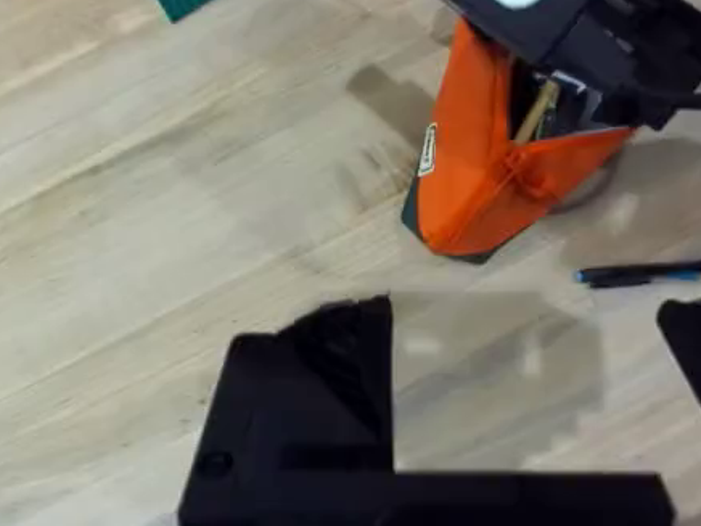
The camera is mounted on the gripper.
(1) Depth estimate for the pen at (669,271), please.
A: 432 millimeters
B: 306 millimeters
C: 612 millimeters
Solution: A
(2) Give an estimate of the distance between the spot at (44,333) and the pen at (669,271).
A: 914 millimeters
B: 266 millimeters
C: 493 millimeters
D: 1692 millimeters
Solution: C
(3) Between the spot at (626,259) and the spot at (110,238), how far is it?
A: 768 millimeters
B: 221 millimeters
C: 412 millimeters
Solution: C
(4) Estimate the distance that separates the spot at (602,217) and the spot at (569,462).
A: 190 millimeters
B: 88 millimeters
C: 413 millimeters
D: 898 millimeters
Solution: A
